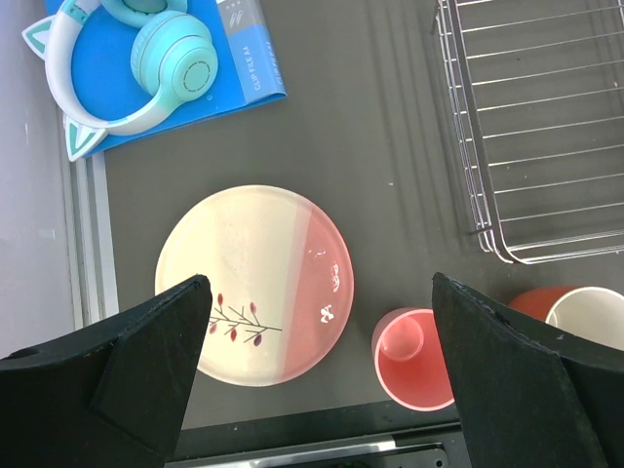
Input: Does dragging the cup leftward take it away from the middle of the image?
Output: No
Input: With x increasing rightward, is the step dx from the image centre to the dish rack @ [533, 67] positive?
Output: Yes
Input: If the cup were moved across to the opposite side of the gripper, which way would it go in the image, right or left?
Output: Left
